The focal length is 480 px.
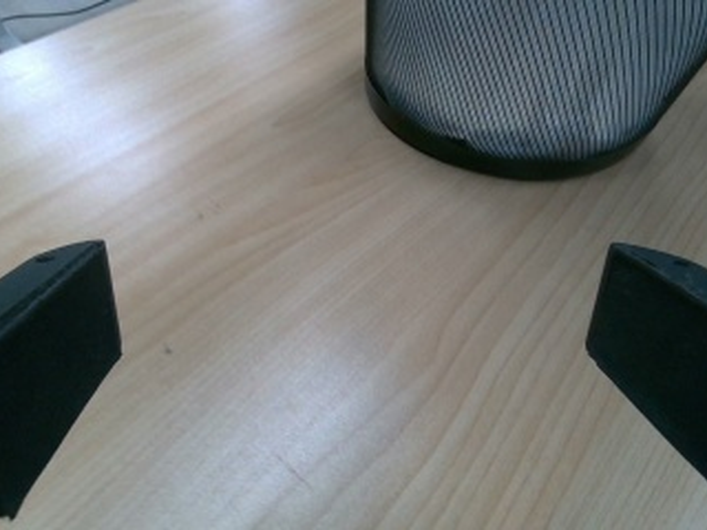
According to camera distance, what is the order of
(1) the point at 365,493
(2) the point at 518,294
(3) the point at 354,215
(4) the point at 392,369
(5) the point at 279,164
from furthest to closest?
(5) the point at 279,164, (3) the point at 354,215, (2) the point at 518,294, (4) the point at 392,369, (1) the point at 365,493

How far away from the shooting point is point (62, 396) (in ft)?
0.234

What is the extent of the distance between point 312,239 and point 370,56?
13.2cm

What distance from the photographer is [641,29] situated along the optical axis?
21.7cm

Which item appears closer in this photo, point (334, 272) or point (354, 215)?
point (334, 272)

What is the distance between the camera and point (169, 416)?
0.618ft

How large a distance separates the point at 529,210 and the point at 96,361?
24.1 centimetres

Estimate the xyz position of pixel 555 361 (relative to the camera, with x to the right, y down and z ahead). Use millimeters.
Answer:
(88, 42, 215)

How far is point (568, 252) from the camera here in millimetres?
253

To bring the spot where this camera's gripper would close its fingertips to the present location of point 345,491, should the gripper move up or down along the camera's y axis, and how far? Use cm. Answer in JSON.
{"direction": "down", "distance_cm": 8.2}

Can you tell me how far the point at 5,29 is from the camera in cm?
147.5

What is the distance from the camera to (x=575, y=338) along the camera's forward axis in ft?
0.728

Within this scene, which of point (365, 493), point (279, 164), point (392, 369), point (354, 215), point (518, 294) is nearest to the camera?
point (365, 493)

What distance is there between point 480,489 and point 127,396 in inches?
5.67

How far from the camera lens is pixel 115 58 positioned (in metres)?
0.345

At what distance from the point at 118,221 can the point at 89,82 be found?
0.144m

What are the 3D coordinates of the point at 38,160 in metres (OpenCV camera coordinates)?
(-0.190, -0.063, 0.275)

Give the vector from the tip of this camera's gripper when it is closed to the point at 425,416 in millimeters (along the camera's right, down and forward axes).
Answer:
(26, 59, 84)

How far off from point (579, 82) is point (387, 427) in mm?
184

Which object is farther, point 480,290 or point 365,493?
point 480,290

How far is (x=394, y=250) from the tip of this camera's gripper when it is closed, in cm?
13.7

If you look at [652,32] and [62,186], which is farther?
[62,186]

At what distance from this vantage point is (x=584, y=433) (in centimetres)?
19.6

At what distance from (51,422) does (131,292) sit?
16.6 centimetres

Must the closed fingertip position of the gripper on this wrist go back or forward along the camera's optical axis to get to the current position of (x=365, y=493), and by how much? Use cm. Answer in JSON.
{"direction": "forward", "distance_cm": 6.5}

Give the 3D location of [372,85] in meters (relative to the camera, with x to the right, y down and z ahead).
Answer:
(0.012, -0.116, 0.309)

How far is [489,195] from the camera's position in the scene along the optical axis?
27.6cm
